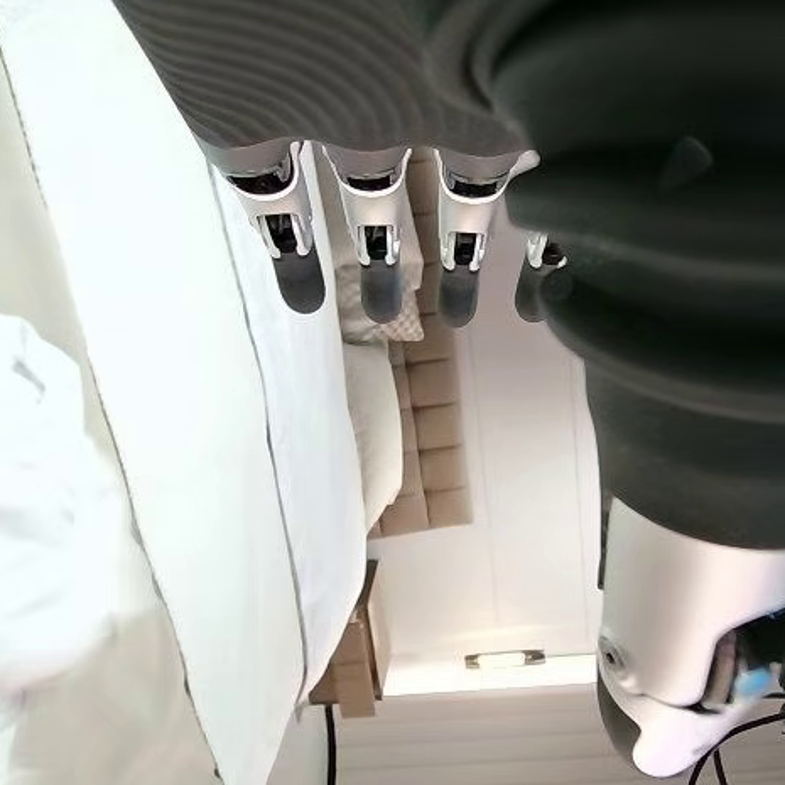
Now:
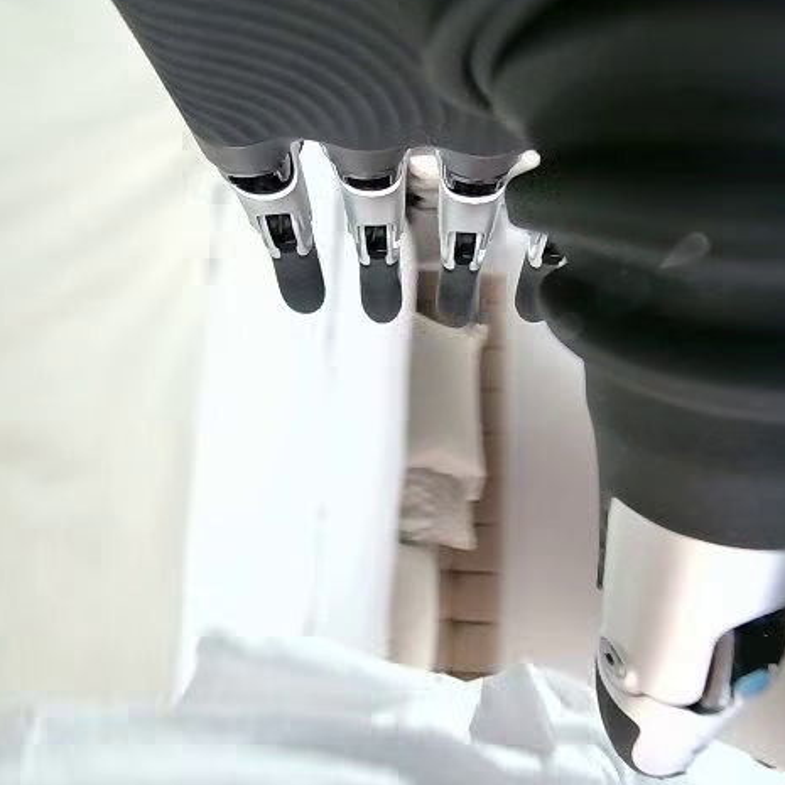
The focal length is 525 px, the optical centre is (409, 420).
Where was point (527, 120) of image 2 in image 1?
on the gripper
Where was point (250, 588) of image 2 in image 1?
[185, 402]
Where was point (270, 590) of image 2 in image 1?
[210, 402]
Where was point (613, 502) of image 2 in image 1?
on the gripper
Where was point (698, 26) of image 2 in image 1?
on the gripper
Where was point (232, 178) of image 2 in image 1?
on the gripper
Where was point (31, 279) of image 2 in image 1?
out of view
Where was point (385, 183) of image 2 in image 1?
on the gripper
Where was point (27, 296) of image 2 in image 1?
out of view
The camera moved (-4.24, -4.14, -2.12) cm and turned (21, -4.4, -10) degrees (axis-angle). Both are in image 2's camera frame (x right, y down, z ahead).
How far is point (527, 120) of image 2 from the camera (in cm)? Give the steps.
In image 1: it moves with the camera, so can't triangulate
Depth by eye ≈ 6.0 cm
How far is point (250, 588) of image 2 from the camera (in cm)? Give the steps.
In image 1: (185, 402)
Lens distortion: small
With the camera's turn undone = (185, 402) rotated by (-21, 4.4, 10) degrees = (213, 561)
Shift in x = 213 - 250 = -37 px
Pixels from centre = 213 - 409 = -196 px
Depth = (focal length · move right - pixels from centre · move ahead) / shift = (525 · (-4.24) - (-196) · (-2.12)) / (-37) = (-2226 - 415.52) / (-37) = -2641.52 / (-37) = 71.4 cm
